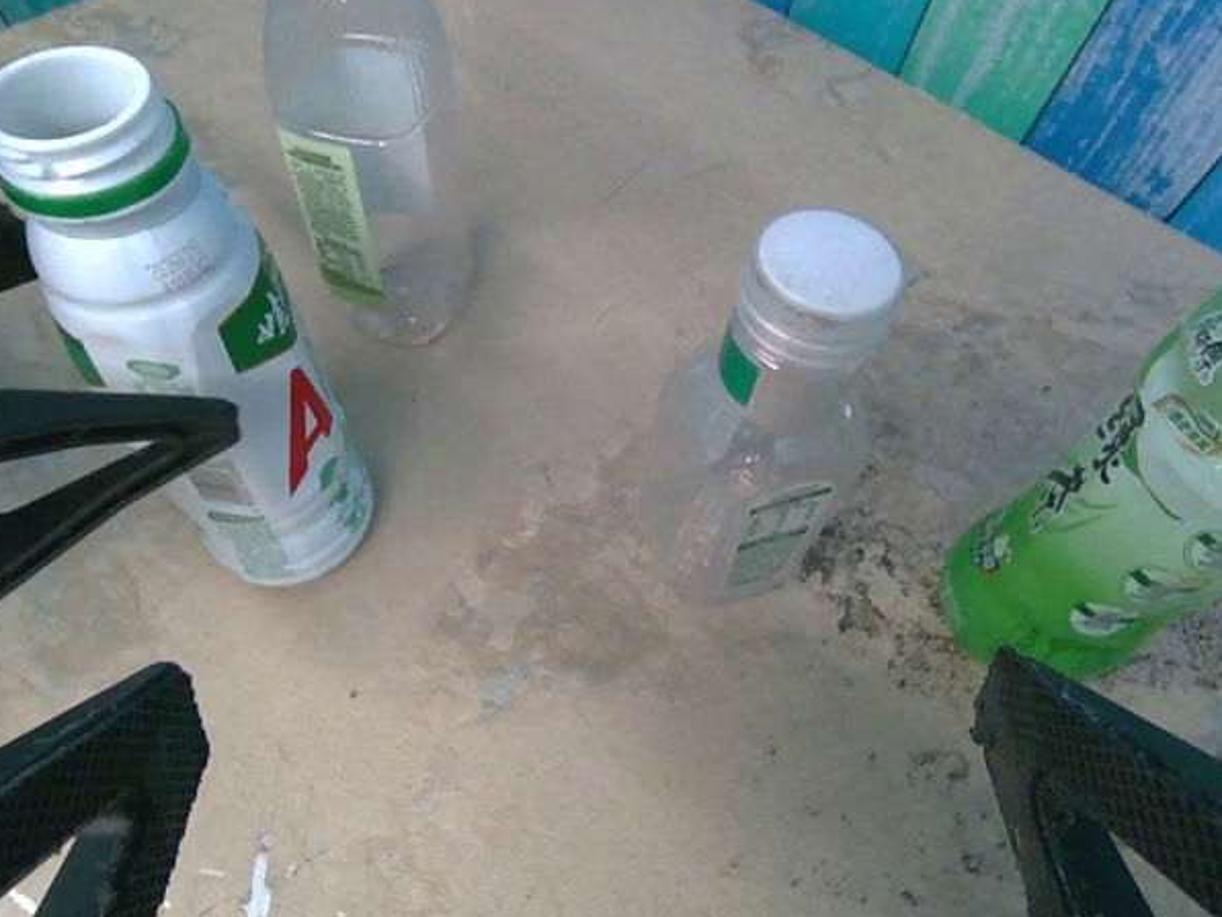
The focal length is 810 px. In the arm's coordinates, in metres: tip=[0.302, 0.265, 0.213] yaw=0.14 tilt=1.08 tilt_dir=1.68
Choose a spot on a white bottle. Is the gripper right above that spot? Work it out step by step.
White bottle: pixel (177, 364)
Going straight down, the gripper lands at: (557, 875)
Offset right in the image ≈ -0.102 m
Offset up in the image ≈ 0.101 m
Image right, in the arm's axes = (cos(yaw), sin(yaw)) = (cos(0.14), sin(0.14)) = (0.990, 0.140)
Image up, in the arm's axes = (-sin(yaw), cos(yaw)) = (-0.140, 0.990)
Move = offset right × image right + offset up × image up = -0.102 × (0.990, 0.140) + 0.101 × (-0.140, 0.990) = (-0.115, 0.086) m
Target = tip + move = (0.302, 0.265) + (-0.115, 0.086) = (0.187, 0.351) m
Length of the move = √((-0.115)² + 0.086²) = 0.144 m
Lined up (within 0.02 m)? 0.144 ≥ 0.02, so no
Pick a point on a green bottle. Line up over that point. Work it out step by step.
Green bottle: pixel (1106, 538)
Going straight down, the gripper lands at: (557, 875)
Offset right in the image ≈ 0.159 m
Offset up in the image ≈ 0.081 m
Image right, in the arm's axes = (cos(yaw), sin(yaw)) = (cos(0.14), sin(0.14)) = (0.990, 0.140)
Image up, in the arm's axes = (-sin(yaw), cos(yaw)) = (-0.140, 0.990)
Move = offset right × image right + offset up × image up = 0.159 × (0.990, 0.140) + 0.081 × (-0.140, 0.990) = (0.146, 0.102) m
Target = tip + move = (0.302, 0.265) + (0.146, 0.102) = (0.448, 0.367) m
Length of the move = √(0.146² + 0.102²) = 0.178 m
Lined up already (within 0.02 m)? 0.178 ≥ 0.02, so no
